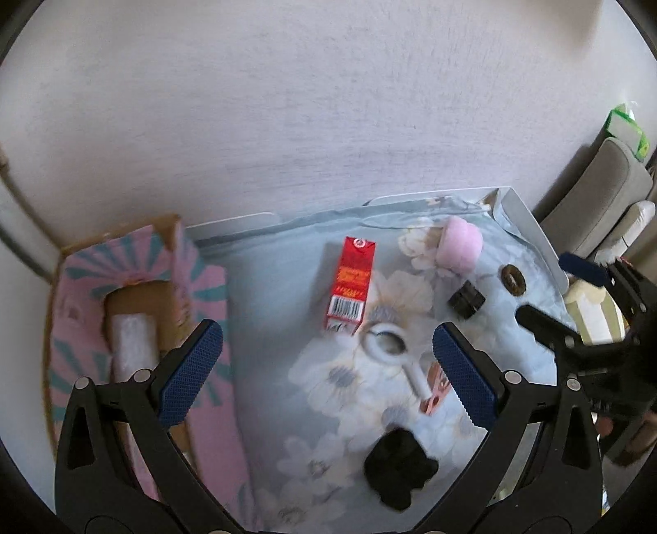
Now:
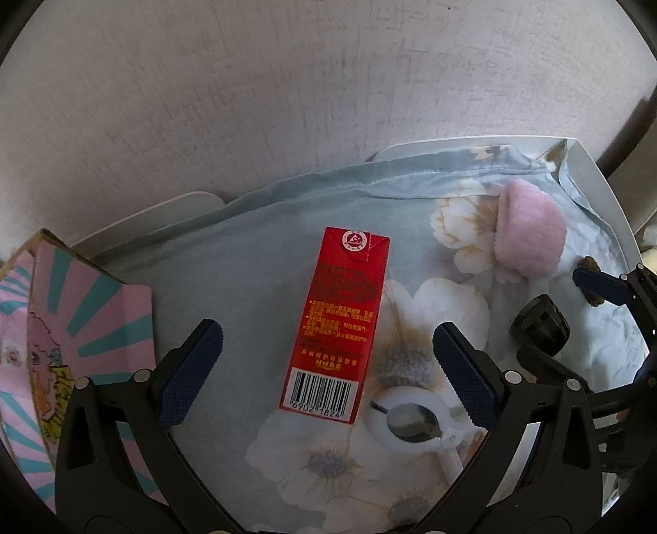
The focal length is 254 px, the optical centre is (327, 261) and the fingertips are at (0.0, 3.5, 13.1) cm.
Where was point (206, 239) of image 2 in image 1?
[266, 242]
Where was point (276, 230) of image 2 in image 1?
[312, 240]
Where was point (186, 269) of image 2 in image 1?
[252, 260]
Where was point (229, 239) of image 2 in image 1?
[282, 243]
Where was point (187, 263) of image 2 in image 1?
[253, 256]
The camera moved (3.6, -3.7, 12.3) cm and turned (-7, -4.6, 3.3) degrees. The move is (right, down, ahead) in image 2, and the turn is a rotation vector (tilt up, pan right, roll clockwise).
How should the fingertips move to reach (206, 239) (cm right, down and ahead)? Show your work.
In image 1: (266, 242)
Lens distortion: too large to triangulate
Estimated depth: about 17.5 cm
Right of the camera: about -9.1 cm
Down from the camera: about -1.7 cm
From the fingertips = (right, down, depth) - fingertips = (-9.1, -1.7, 17.5) - (0.0, 3.5, 13.1) = (-9.1, -5.2, 4.4) cm
Between the fingers? no
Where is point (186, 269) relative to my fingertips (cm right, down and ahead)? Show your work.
In image 1: (252, 260)
Lens distortion: too large to triangulate
Estimated depth: about 16.9 cm
Right of the camera: about -10.5 cm
Down from the camera: about 0.6 cm
From the fingertips = (right, down, depth) - fingertips = (-10.5, 0.6, 16.9) - (0.0, 3.5, 13.1) = (-10.5, -2.9, 3.8) cm
Between the fingers? no
